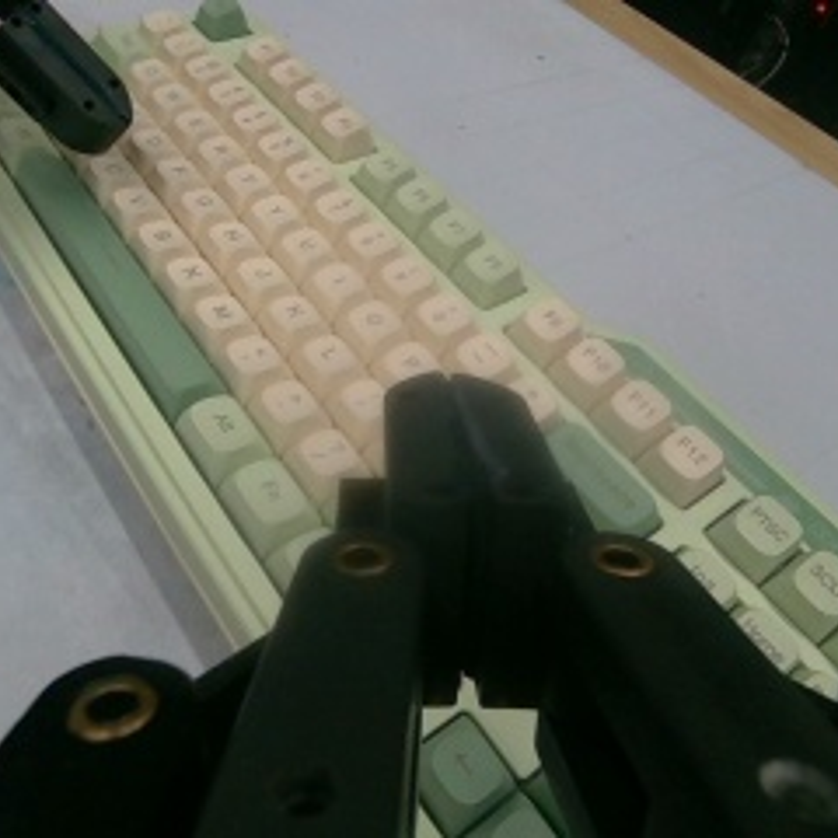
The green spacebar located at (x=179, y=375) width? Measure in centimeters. 1.7
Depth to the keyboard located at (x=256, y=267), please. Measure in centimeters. 23.3
